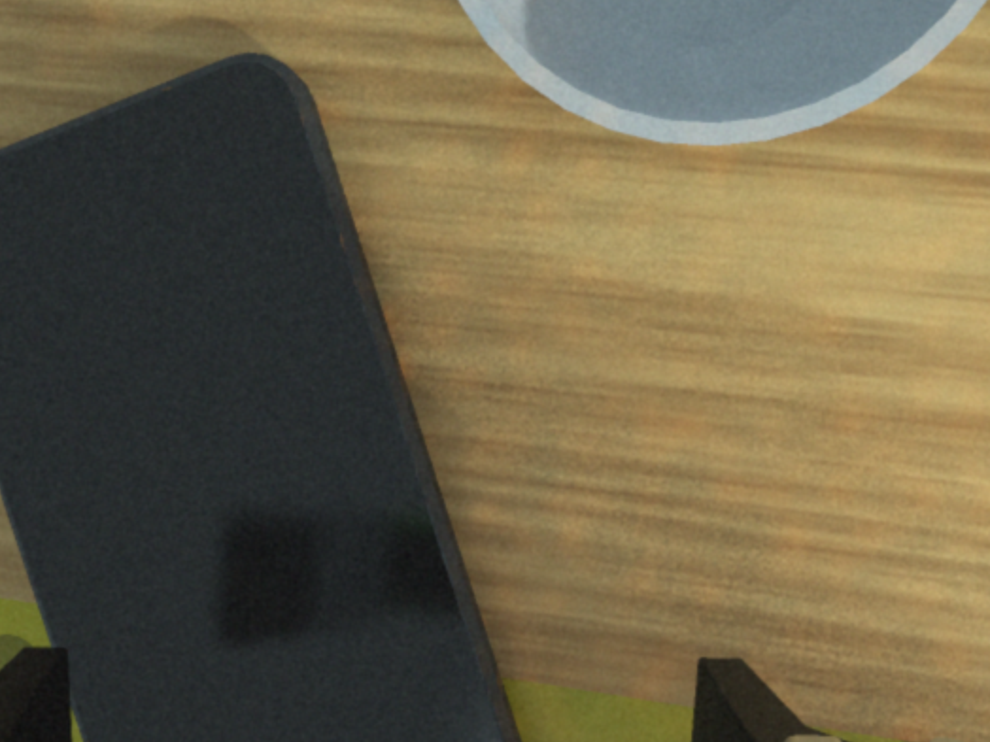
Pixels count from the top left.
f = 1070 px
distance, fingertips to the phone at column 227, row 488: 5 centimeters
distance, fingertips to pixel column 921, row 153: 12 centimeters
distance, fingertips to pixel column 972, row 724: 10 centimeters
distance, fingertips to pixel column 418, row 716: 3 centimeters
